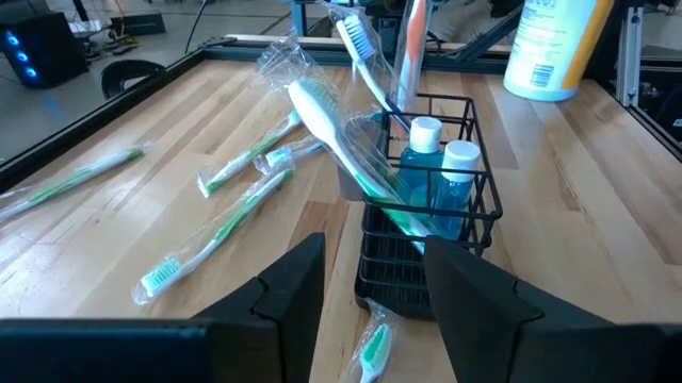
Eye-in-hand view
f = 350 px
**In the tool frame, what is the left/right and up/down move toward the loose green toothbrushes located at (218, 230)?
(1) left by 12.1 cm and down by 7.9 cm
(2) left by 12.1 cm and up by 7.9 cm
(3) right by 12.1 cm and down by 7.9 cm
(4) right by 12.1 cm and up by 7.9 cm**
1

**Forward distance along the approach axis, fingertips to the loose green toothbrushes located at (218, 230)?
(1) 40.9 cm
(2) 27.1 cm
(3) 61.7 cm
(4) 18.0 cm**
4

